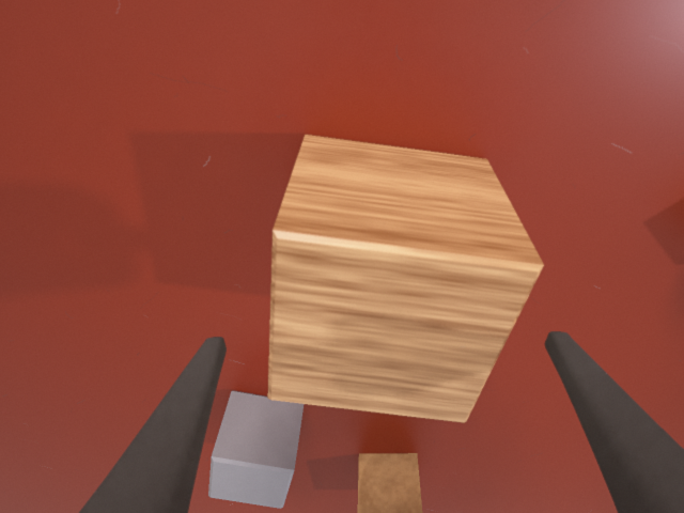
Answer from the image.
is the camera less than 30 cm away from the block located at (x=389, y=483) yes
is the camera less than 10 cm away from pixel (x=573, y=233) no
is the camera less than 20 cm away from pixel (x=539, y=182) yes
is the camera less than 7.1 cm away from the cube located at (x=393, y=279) no
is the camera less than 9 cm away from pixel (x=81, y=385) no
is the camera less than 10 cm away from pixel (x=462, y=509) no
